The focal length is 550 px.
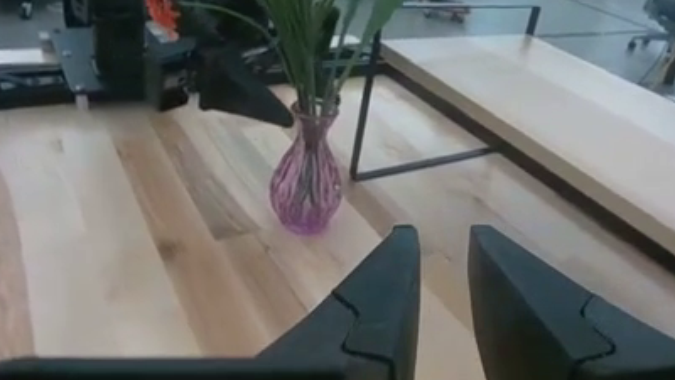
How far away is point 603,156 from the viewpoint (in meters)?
0.34

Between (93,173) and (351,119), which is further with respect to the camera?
(351,119)

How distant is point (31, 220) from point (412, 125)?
0.42m

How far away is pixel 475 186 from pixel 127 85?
1.340 ft

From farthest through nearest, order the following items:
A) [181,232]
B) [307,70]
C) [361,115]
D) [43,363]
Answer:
1. [361,115]
2. [181,232]
3. [307,70]
4. [43,363]

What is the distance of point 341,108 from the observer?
2.324 ft

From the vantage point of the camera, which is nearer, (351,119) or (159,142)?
(159,142)

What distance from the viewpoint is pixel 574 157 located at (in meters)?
0.33

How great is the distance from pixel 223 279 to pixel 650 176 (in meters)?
0.31

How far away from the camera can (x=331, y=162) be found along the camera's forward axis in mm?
469

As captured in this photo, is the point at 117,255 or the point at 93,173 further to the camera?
the point at 93,173

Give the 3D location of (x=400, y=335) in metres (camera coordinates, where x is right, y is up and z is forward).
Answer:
(0.008, -0.017, 0.066)

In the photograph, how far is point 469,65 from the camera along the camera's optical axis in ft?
1.51

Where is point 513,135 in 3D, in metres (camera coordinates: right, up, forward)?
(0.121, 0.037, 0.363)

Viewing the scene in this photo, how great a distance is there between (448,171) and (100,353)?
1.252 ft

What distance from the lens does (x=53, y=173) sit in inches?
20.48

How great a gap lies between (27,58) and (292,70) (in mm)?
449

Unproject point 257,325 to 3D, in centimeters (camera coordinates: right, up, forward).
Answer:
(-5.4, -9.2, 39.3)

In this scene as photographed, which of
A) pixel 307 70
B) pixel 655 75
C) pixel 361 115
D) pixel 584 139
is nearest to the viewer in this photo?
pixel 584 139

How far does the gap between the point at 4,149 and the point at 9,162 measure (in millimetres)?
27

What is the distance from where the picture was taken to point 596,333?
0.204 feet

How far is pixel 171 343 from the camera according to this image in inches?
14.68

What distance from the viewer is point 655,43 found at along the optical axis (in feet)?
13.54
